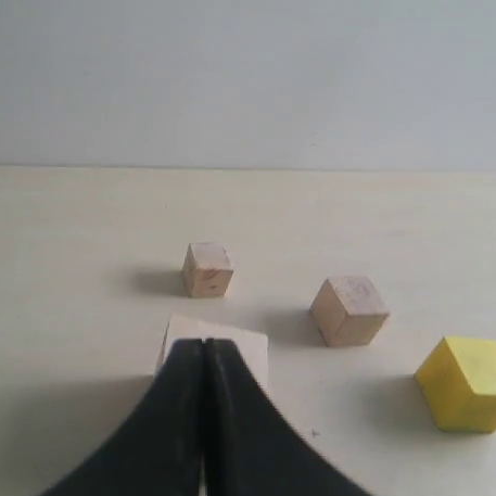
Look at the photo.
In this image, should the gripper shift left or right to widen the gap between itself and the yellow cube at x=473, y=388? -> Left
With a forward move of 15 cm, do the fingertips end up short of where they'd be level with the tiny wood cube at x=348, y=309? Answer yes or no. -> Yes
Are the jaws located left of the tiny wood cube at x=348, y=309 in this frame? Answer yes or no. -> Yes
If the robot picked up the tiny wood cube at x=348, y=309 and carried it over to the yellow cube at x=473, y=388, would it move up or down in the image? -> Down
